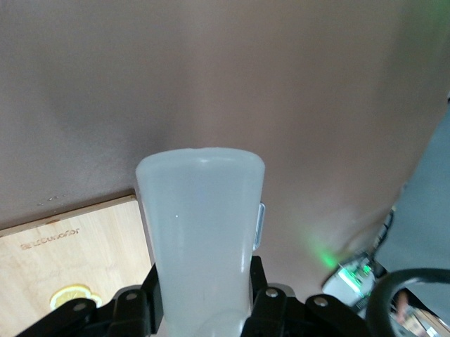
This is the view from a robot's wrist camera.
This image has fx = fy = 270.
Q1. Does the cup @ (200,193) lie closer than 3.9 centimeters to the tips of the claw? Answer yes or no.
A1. no

